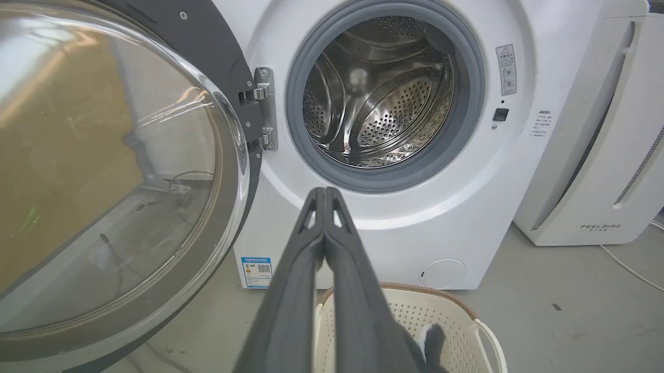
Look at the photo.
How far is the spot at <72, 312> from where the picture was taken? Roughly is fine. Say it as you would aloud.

Twenty-four centimetres.

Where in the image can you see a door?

<223, 52>

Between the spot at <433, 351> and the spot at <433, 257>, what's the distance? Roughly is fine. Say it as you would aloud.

Twenty centimetres.

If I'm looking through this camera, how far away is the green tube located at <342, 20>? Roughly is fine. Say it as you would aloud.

No green tube visible.

